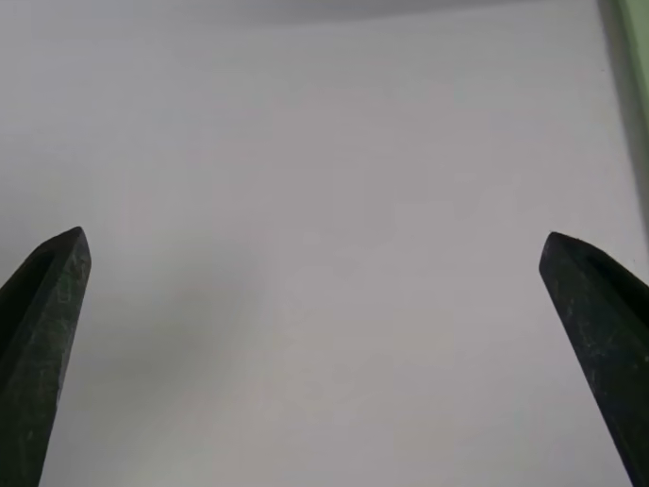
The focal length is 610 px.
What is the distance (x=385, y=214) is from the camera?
0.330 metres

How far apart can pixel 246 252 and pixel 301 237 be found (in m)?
0.030

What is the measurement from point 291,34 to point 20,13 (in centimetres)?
17.8

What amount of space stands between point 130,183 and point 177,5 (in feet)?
0.399

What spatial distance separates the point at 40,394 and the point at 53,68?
1.094 feet

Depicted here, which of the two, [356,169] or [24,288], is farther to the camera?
[356,169]

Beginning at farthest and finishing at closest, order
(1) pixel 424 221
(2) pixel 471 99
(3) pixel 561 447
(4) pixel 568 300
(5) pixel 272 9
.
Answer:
1. (5) pixel 272 9
2. (2) pixel 471 99
3. (1) pixel 424 221
4. (3) pixel 561 447
5. (4) pixel 568 300

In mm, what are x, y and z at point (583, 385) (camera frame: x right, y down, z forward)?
(123, 68, 300)

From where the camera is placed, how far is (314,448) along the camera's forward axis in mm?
293

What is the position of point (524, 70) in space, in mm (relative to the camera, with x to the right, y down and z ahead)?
(110, -96, 354)

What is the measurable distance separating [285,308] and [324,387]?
4.5 centimetres

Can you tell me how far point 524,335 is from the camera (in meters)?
0.308

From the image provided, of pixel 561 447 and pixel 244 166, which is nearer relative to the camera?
pixel 561 447

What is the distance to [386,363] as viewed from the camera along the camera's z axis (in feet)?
1.002

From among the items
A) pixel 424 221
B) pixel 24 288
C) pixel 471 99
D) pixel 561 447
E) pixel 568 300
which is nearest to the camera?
pixel 24 288

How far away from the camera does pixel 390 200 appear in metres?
0.333

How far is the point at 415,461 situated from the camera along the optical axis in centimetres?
29.0

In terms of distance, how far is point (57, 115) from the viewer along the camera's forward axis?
35.7 centimetres

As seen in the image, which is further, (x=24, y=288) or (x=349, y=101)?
(x=349, y=101)

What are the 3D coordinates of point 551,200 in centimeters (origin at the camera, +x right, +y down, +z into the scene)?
(11.7, -2.2, 33.0)

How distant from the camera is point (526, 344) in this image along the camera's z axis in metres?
0.307

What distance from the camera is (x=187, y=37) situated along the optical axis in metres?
0.371
